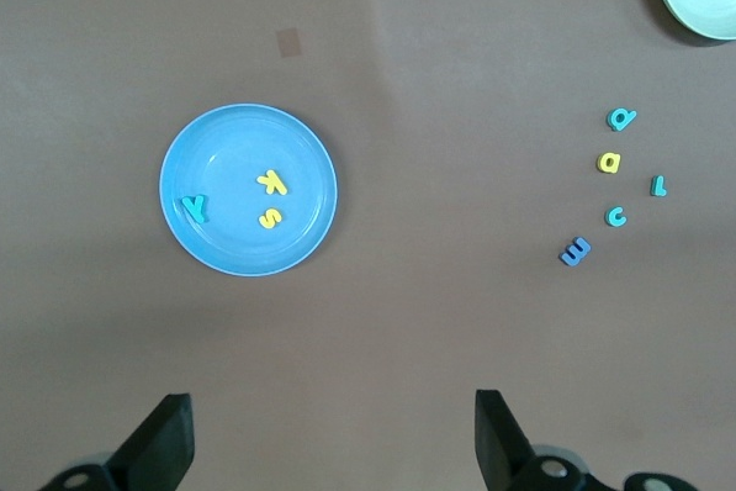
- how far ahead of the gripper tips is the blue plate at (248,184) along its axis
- Something like 40.3 cm.
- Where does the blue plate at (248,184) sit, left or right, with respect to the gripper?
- Left, that's it.
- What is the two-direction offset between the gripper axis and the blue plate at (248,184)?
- It's 12.9 cm left and 6.9 cm up in the gripper's frame.
